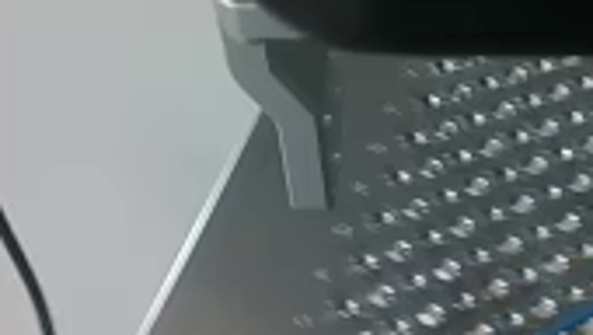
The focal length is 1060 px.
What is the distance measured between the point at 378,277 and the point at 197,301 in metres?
0.067

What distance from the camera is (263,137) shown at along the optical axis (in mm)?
421

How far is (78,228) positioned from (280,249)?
0.074 m

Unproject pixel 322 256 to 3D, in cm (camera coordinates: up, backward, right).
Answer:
(-3.3, -40.0, 1.0)

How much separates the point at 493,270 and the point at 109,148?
0.155m

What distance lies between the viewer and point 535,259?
40.8 centimetres

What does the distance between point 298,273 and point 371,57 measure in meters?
0.104

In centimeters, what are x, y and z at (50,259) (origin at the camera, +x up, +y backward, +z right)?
(-3.3, -39.5, -8.7)

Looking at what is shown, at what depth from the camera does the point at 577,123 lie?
44.1 centimetres

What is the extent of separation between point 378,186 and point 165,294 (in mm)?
91

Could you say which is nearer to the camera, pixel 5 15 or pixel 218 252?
pixel 218 252

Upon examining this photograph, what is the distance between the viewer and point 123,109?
429mm

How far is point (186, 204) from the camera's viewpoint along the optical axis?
415 mm

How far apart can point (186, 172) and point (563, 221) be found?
0.151 m

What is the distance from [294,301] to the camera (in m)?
0.390

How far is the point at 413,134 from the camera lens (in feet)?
1.410

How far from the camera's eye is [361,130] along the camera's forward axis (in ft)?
1.403

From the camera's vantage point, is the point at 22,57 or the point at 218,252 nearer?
the point at 218,252

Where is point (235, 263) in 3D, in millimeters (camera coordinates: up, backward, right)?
(-35, -395, -22)

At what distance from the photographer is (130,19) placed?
450mm
